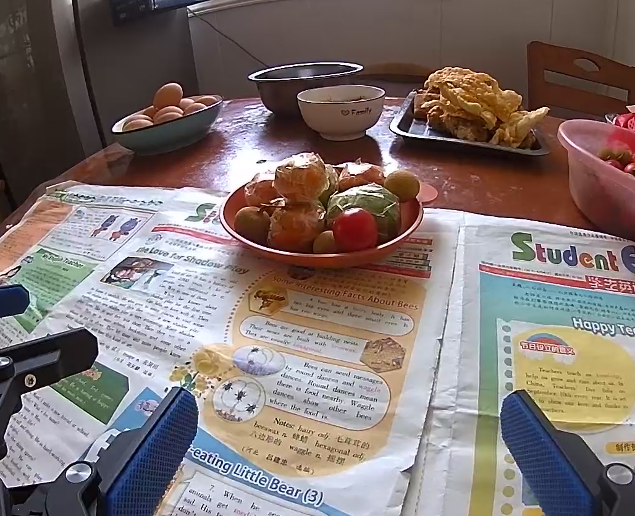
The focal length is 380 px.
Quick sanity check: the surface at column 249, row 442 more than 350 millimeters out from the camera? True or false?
False.
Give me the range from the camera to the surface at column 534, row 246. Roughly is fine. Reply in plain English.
It's roughly 257 millimeters from the lens.
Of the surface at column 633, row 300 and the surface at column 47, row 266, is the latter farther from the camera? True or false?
True.
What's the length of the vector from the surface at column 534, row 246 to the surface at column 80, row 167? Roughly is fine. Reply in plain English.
Estimated: 659 millimeters.
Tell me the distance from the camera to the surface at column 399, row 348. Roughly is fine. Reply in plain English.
That's 200 millimeters.
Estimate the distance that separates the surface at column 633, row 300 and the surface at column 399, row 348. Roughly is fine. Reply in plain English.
The distance is about 185 millimeters.
